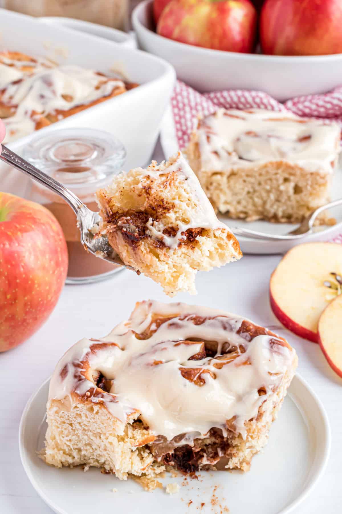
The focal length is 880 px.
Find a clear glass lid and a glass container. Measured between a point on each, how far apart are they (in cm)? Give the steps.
Clear glass lid: at (76, 155), depth ~ 49.4 cm
Glass container: at (82, 179), depth ~ 48.3 cm
Offset across the image ~ 1.5 cm
Depth offset = 49.4 - 48.3 = 1.1 cm
Straight-line distance = sqrt(offset across the image**2 + depth offset**2) = sqrt(1.5**2 + 1.1**2) = 1.9 cm
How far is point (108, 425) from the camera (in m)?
0.38
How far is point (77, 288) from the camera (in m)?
0.51
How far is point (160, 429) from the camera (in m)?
0.39
